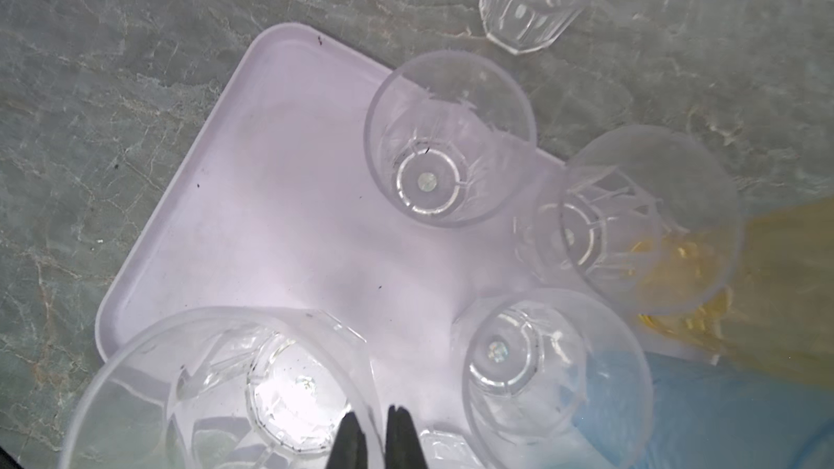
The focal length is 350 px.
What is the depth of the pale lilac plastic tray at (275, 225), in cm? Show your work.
Real size ≈ 22.6 cm
Edges: (175, 175), (451, 323)
Size in the image = √((451 − 175)² + (323 − 175)²) = 313 px
Depth = focal length × real size / size in the image = 350 × 22.6 / 313 = 25.3 cm
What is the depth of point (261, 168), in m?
0.266
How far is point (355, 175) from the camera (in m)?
0.263
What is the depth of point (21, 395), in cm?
25.6
